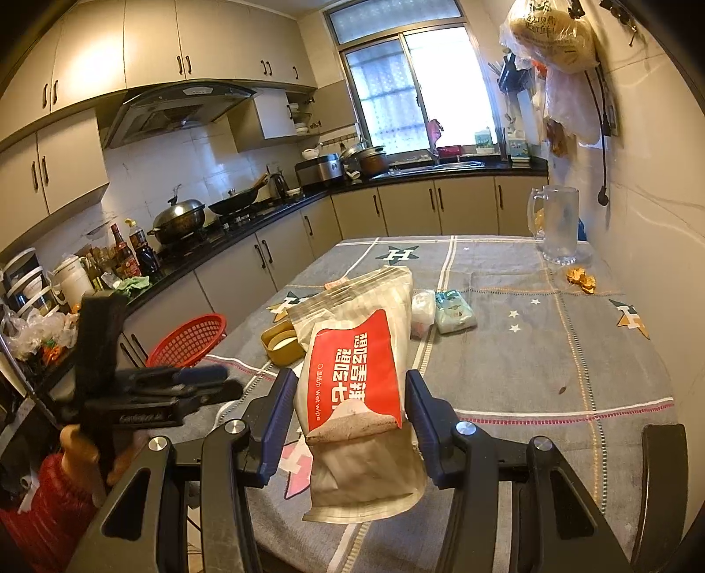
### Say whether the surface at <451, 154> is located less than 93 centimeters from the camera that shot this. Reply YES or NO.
NO.

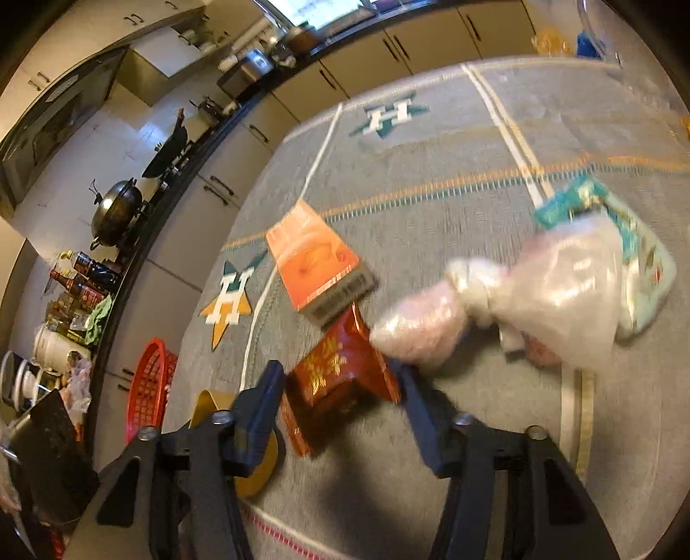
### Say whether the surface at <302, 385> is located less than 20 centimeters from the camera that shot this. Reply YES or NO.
YES.

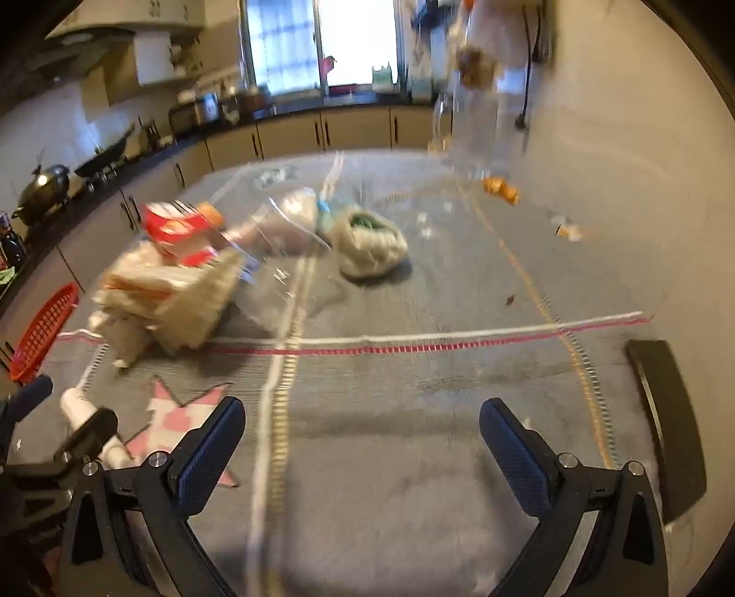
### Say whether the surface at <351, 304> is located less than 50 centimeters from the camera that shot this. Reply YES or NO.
YES.

